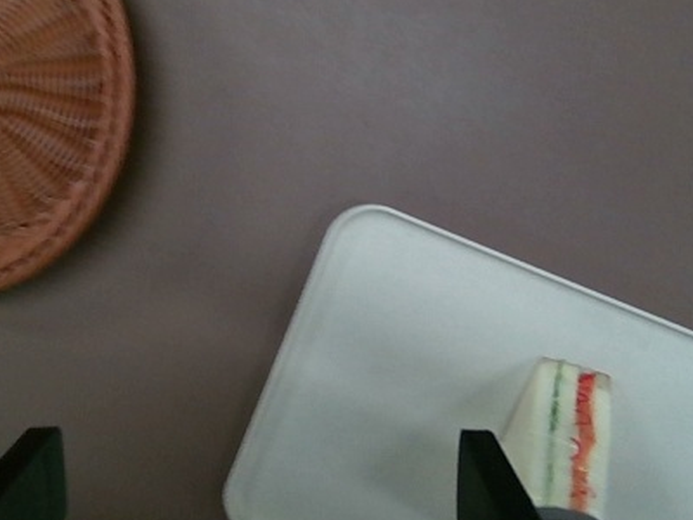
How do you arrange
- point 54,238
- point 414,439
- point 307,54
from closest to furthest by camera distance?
1. point 54,238
2. point 307,54
3. point 414,439

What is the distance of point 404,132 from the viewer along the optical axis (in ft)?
1.521

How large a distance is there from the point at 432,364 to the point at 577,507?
0.413ft

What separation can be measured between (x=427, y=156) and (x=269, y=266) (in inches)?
5.34

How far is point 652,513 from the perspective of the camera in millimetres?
487

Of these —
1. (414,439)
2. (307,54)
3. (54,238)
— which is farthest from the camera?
(414,439)

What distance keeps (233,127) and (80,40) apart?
122 millimetres

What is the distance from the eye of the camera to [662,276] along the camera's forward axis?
18.30 inches

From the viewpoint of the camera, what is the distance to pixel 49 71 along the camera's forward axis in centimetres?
45.9

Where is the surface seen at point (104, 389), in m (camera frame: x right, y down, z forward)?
(-0.183, 0.097, 0.506)

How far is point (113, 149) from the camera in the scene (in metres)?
0.419

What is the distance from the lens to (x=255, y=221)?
0.479 meters

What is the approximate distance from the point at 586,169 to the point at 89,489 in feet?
1.432

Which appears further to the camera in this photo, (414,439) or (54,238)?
(414,439)

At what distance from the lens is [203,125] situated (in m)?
0.472

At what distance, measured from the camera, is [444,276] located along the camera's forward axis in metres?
0.474

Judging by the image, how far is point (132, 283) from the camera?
1.615 ft

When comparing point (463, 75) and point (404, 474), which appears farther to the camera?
point (404, 474)

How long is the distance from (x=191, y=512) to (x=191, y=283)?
0.577ft

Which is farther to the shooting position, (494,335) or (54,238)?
(494,335)

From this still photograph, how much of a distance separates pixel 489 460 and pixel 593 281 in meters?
0.366

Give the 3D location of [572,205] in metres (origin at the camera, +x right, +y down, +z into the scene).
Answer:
(0.153, -0.038, 0.462)

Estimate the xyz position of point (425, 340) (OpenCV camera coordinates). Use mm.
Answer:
(55, 56, 481)
